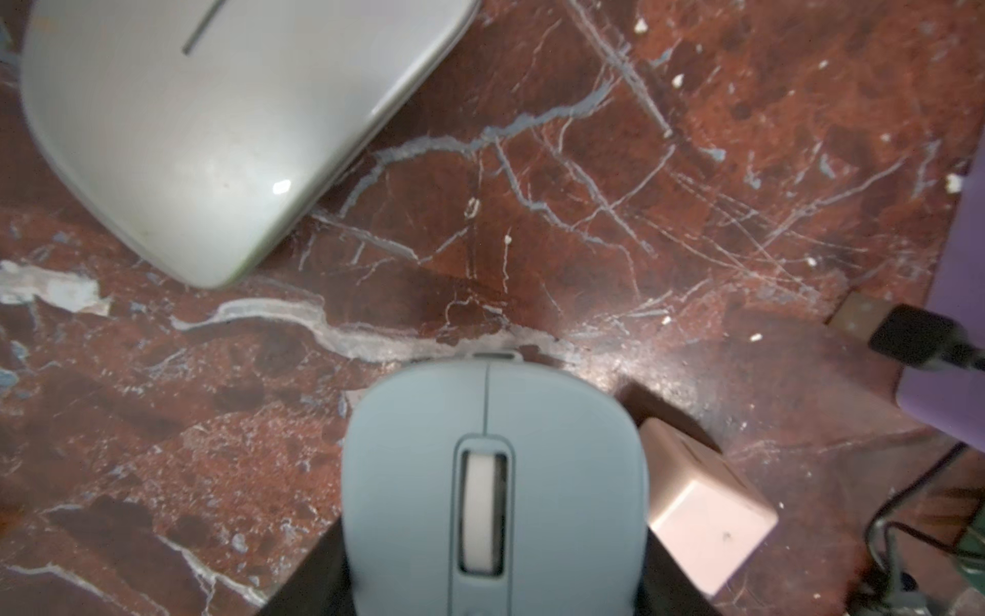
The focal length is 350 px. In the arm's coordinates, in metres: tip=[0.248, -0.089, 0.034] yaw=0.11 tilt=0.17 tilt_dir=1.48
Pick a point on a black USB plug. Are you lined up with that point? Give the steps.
Black USB plug: at (894, 322)
Spot straight below the gripper: (487, 437)
Error right in the image ≈ 0.112 m
Error up in the image ≈ 0.044 m
Image right, in the arm's axes = (cos(yaw), sin(yaw)) = (cos(0.11), sin(0.11)) = (0.994, 0.110)
Image up, in the arm's axes = (-sin(yaw), cos(yaw)) = (-0.110, 0.994)
Move = error right * image right + error up * image up = 0.112 * (0.994, 0.110) + 0.044 * (-0.110, 0.994) = (0.106, 0.056) m
New position = tip + move = (0.248, -0.089) + (0.106, 0.056) = (0.354, -0.033) m
Distance to move = sqrt(0.106^2 + 0.056^2) = 0.120 m
Lined up (within 0.02 m)? 0.120 >= 0.02, so no
